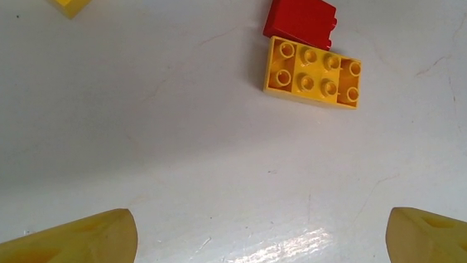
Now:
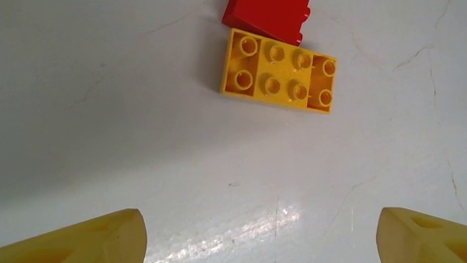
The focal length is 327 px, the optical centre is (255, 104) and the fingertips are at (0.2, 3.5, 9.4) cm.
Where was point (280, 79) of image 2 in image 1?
[314, 77]
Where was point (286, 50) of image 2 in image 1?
[317, 53]
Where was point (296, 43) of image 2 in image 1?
[326, 48]
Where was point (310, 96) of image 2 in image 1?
[340, 93]
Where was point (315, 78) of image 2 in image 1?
[343, 78]
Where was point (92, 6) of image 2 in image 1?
[162, 20]
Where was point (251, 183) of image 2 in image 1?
[287, 171]
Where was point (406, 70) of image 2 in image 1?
[425, 77]
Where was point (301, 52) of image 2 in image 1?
[331, 55]
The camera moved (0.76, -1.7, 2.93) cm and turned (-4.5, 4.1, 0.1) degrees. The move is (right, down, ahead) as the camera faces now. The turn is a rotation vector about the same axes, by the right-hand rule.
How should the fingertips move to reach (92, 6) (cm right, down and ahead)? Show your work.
Same point in image 1: (162, 20)
Lens distortion: small
Without the rotation = (162, 20) rotated by (4.5, -4.1, -0.1) degrees = (133, -10)
Shift in x = 133 − 92 = 41 px
Pixels from centre = 133 − 255 = -122 px
Depth = (focal length × move right − pixels from centre × move ahead) / shift = (327 × 0.76 − (-122) × 2.93) / 41 = (248.52 − (-357.46)) / 41 = 605.98 / 41 = 14.8 cm
Right of the camera = (x − centre x) × depth / focal length = (92 − 255) × 14.8 / 327 = -7.4 cm
Down from the camera = (y − centre y) × depth / focal length = (6 − 104) × 14.8 / 327 = -4.4 cm
Offset = (right, down, depth) − fingertips = (-7.4, -4.4, 14.8) − (0.2, 3.5, 9.4) = (-7.6, -7.9, 5.4) cm
Would closing now pinch that exact spot? no
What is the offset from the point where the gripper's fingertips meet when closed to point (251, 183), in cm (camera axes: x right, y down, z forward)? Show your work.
Same point in image 1: (287, 171)
Lens distortion: small
Without the rotation = (287, 171) rotated by (4.5, -4.1, -0.1) degrees = (263, 144)
Shift in y = 144 − 183 = -39 px
Pixels from centre = 144 − 104 = 40 px
Depth = (focal length × move down − pixels from centre × move ahead) / shift = (327 × (-1.7) − 40 × 2.93) / (-39) = (-555.9 − 117.2) / (-39) = -673.1 / (-39) = 17.3 cm
Right of the camera = (x − centre x) × depth / focal length = (251 − 255) × 17.3 / 327 = -0.2 cm
Down from the camera = (y − centre y) × depth / focal length = (183 − 104) × 17.3 / 327 = 4.2 cm
Offset = (right, down, depth) − fingertips = (-0.2, 4.2, 17.3) − (0.2, 3.5, 9.4) = (-0.4, 0.7, 7.9) cm
Would closing now pinch that exact spot? no
